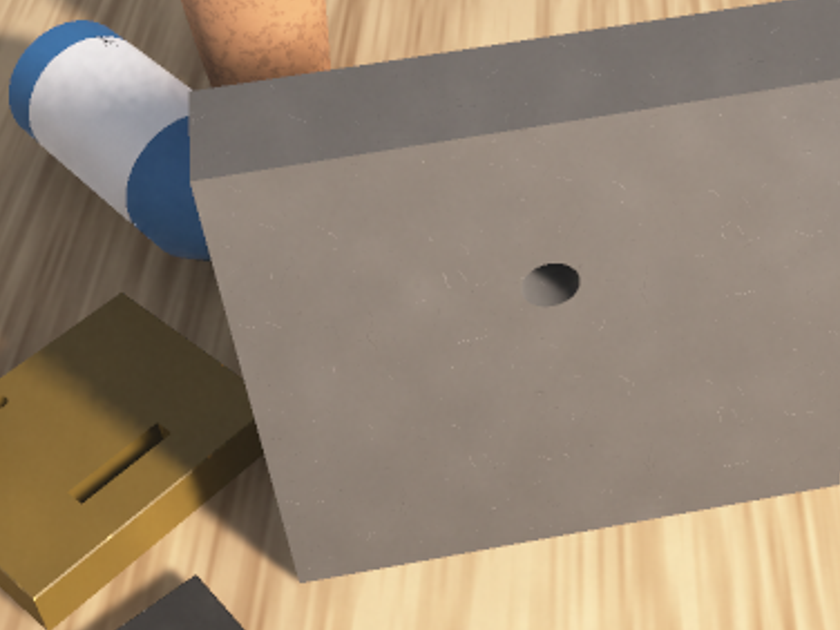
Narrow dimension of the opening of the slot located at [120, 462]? 7 mm
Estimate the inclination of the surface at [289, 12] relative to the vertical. 3 degrees
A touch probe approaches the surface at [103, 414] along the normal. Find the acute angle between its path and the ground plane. 90 degrees
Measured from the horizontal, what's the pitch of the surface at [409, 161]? 90 degrees
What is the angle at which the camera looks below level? 46 degrees
